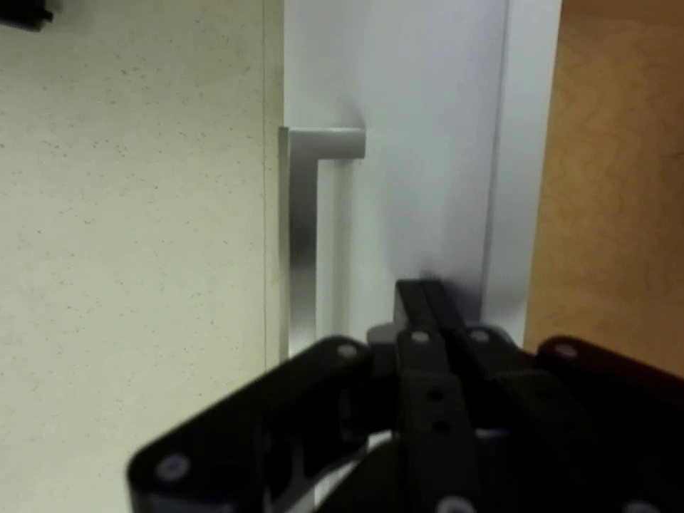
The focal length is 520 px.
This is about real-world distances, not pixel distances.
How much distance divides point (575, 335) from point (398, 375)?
0.336m

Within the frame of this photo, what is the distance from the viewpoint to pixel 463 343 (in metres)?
0.127

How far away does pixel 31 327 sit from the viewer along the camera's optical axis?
1.158 feet

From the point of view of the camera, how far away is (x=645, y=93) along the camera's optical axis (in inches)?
14.36

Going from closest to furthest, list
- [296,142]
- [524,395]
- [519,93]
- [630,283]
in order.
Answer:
[524,395] < [519,93] < [296,142] < [630,283]

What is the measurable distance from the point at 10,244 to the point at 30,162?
0.183ft

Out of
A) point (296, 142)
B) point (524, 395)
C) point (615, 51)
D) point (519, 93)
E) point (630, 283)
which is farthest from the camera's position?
point (630, 283)

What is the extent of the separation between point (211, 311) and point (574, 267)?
0.271 m

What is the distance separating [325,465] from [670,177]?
1.279 ft

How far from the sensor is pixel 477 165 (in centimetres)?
15.6

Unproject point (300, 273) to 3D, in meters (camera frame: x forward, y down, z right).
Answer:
(0.226, 0.008, -0.018)

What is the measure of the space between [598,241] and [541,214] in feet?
0.205

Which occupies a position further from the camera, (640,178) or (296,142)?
(640,178)

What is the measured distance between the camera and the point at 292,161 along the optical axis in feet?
0.674

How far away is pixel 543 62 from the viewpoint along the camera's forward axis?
0.486ft

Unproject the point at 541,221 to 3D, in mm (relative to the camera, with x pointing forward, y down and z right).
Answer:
(352, -23, 131)

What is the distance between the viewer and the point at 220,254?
0.401m

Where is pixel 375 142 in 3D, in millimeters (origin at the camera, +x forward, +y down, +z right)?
(205, -45, 13)

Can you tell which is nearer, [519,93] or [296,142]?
[519,93]

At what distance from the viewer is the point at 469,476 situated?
0.250ft

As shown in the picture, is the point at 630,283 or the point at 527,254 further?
the point at 630,283

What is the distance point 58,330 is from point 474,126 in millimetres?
327

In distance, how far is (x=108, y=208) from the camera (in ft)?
1.178
